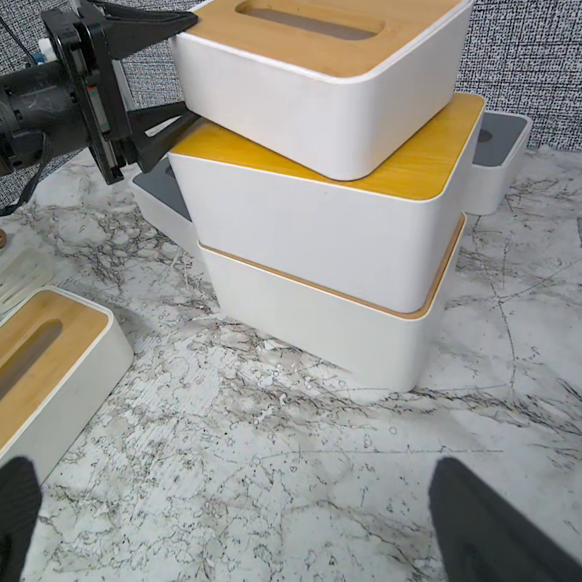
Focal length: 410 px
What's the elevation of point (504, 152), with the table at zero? roughly 0.063 m
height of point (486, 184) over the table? roughly 0.045 m
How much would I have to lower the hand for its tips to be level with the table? roughly 0.238 m
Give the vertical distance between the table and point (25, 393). roughly 0.061 m
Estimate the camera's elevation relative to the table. roughly 0.337 m
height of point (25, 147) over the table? roughly 0.247 m
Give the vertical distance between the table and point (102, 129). roughly 0.241 m
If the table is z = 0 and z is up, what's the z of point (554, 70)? roughly 0.082 m
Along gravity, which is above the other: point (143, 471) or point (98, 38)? point (98, 38)
